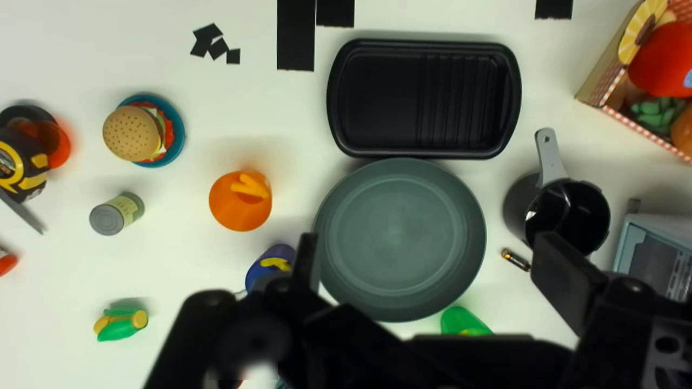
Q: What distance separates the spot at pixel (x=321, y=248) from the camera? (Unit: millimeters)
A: That's 576 mm.
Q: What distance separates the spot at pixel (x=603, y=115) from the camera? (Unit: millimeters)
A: That's 569 mm.
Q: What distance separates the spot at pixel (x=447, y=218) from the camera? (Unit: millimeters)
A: That's 590 mm.
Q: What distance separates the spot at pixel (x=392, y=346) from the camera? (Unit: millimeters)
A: That's 84 mm.
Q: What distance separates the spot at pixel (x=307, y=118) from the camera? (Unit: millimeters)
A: That's 550 mm.
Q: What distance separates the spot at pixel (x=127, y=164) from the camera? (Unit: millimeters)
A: That's 556 mm.
